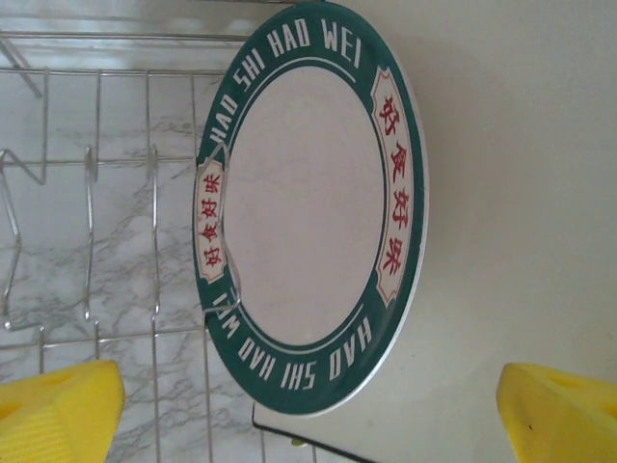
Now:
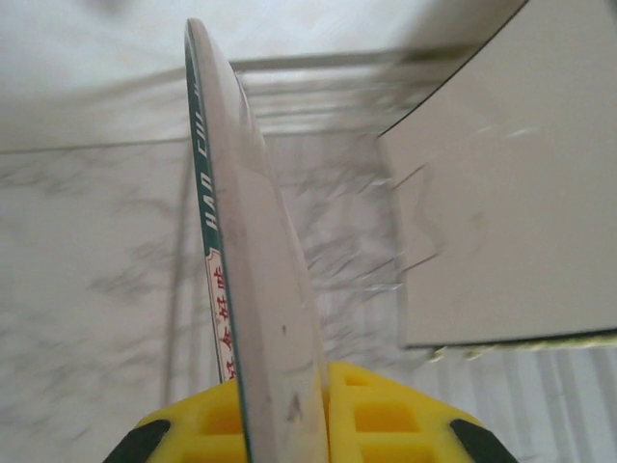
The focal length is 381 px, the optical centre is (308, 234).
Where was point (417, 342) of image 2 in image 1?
[274, 423]
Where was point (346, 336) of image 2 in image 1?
[181, 395]
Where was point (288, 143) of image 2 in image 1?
[92, 89]
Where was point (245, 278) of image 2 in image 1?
moved
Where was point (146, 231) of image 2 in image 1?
out of view
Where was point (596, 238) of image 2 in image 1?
[573, 359]
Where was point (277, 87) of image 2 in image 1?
out of view
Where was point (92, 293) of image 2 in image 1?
out of view
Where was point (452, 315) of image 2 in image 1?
hidden
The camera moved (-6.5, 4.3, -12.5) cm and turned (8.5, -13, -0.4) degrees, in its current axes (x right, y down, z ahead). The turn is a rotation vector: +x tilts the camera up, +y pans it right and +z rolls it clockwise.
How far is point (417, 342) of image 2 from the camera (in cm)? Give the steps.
In image 1: (274, 423)
Lens distortion: small
Corrected for the turn = (274, 423) rotated by (-8.5, 13, 0.4) degrees = (360, 501)
Shift in y = 501 - 342 = 159 px
Pixels from centre = 501 - 234 = 267 px
Depth = (focal length * move down - pixels from centre * move ahead) / shift = (381 * 4.3 - 267 * (-12.5)) / 159 = (1638.3 - (-3337.5)) / 159 = 4975.8 / 159 = 31.3 cm
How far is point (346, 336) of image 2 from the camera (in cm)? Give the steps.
In image 1: (181, 395)
Lens distortion: small
Corrected for the turn = (181, 395) rotated by (-8.5, 13, 0.4) degrees = (265, 456)
Shift in y = 456 - 336 = 120 px
Pixels from centre = 456 - 234 = 222 px
Depth = (focal length * move down - pixels from centre * move ahead) / shift = (381 * 4.3 - 222 * (-12.5)) / 120 = (1638.3 - (-2775)) / 120 = 4413.3 / 120 = 36.8 cm
